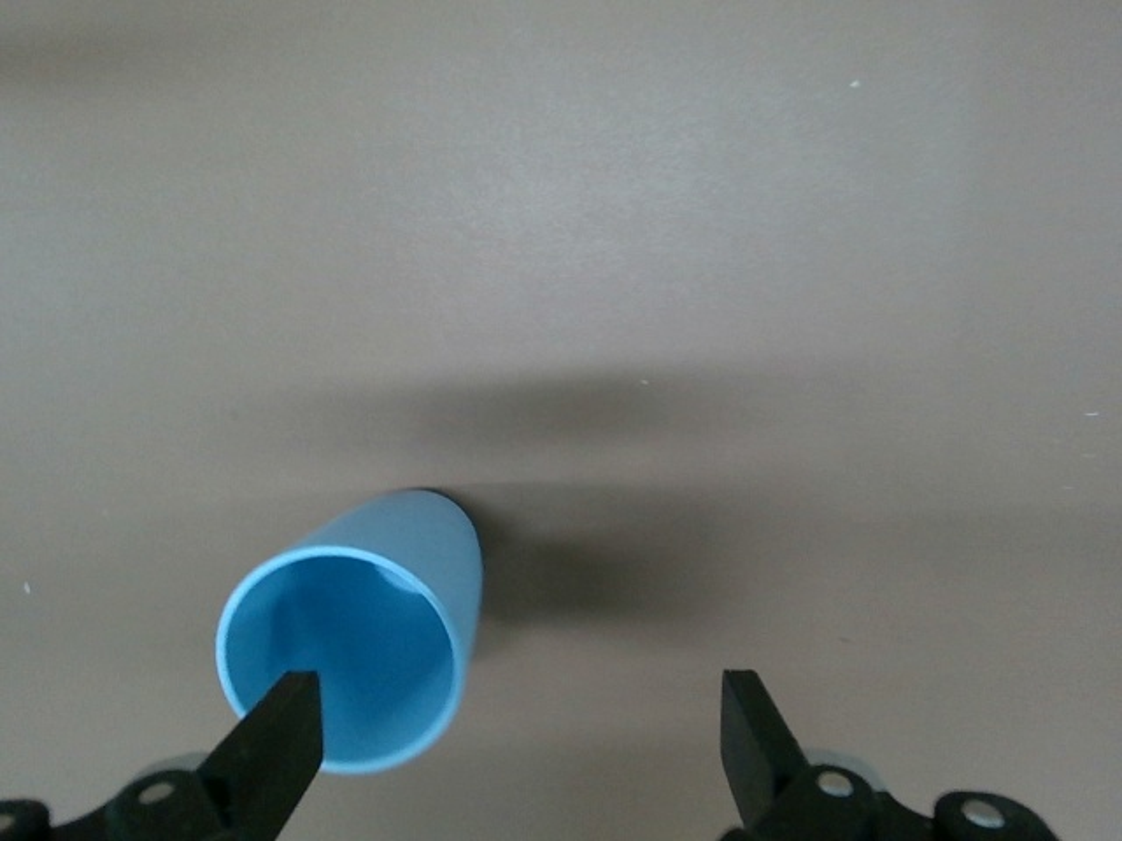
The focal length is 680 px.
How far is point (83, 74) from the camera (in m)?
0.28
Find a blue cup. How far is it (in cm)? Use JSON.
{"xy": [369, 605], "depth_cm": 30.1}
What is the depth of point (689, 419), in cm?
30.1
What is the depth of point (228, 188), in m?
0.28
